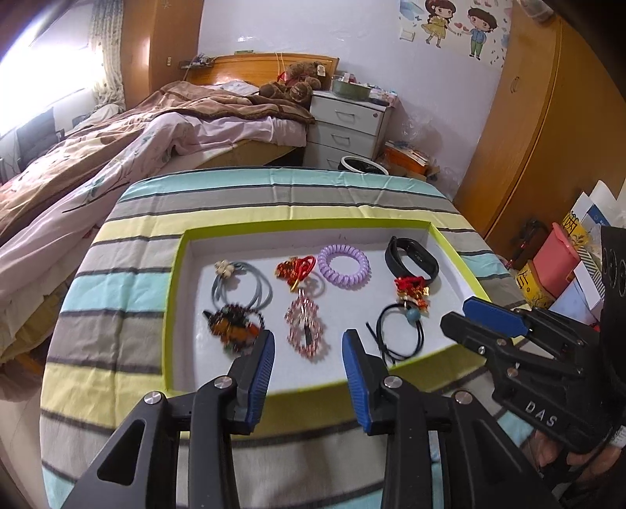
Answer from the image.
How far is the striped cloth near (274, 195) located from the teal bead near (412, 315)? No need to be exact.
233 millimeters
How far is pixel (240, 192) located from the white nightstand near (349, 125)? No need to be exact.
1048 millimeters
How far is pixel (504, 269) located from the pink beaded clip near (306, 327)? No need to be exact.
329 millimeters
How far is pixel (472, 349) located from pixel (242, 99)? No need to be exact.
1420 millimeters
